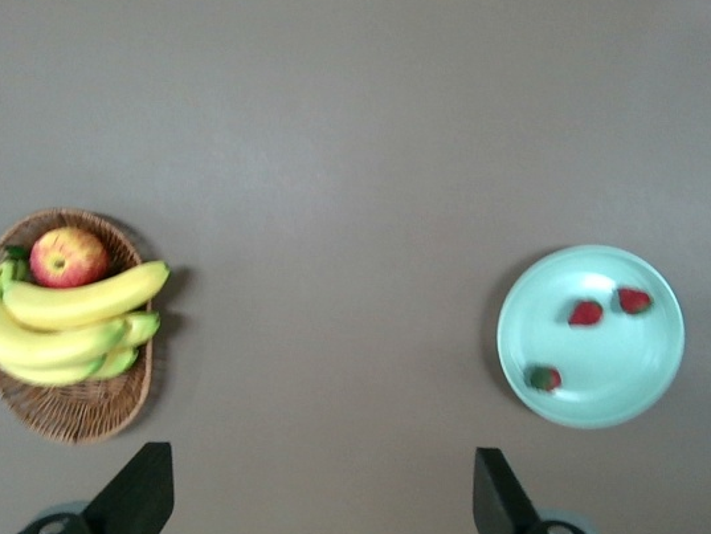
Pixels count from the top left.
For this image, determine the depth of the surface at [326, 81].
58.1 cm
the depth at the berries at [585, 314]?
54.9 cm
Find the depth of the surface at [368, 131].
58.2 cm
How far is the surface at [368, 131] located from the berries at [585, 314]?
31.1 cm
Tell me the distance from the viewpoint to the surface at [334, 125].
58.4 cm
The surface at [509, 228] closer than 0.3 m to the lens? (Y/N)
N
